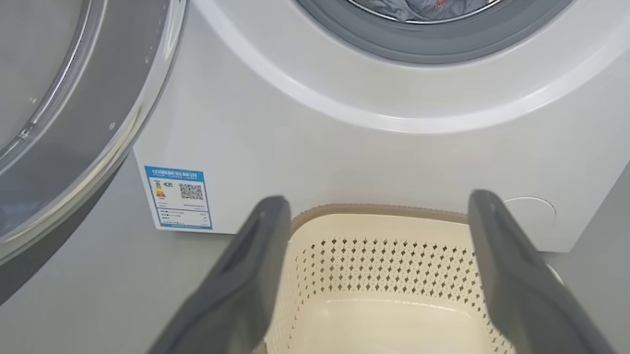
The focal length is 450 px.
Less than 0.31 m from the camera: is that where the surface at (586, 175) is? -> no
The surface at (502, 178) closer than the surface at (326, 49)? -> no
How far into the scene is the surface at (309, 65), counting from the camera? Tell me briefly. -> In camera coordinates, the surface at (309, 65) has a depth of 0.448 m.
